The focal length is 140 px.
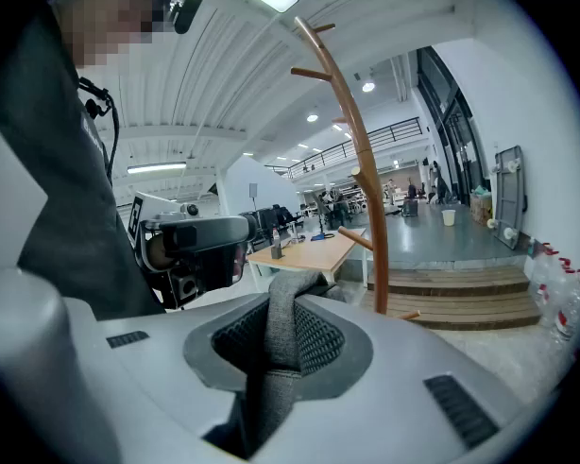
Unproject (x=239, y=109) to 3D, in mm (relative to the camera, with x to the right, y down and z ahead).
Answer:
(-788, -1943, 1746)

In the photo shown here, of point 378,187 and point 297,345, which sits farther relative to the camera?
point 378,187

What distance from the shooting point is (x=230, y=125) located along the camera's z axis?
2.091 meters

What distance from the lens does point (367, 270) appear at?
1.662 meters

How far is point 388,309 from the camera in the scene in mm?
1072

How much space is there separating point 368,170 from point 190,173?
4.128m

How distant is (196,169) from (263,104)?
2473 millimetres

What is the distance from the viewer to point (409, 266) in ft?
4.666

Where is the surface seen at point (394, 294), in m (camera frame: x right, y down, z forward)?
(1.067, 0.641, 1.219)

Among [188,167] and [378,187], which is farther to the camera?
[188,167]

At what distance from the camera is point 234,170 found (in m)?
3.680

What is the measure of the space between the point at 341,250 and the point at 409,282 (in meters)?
0.920

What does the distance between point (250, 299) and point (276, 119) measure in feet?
8.901

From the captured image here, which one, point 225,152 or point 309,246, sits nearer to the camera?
point 309,246

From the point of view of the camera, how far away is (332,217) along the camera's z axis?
13.496 ft

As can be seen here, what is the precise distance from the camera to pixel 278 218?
4970 mm

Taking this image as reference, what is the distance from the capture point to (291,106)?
1724 mm

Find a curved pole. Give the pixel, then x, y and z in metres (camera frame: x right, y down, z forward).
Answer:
(376, 198), at (0.167, -0.063, 0.248)
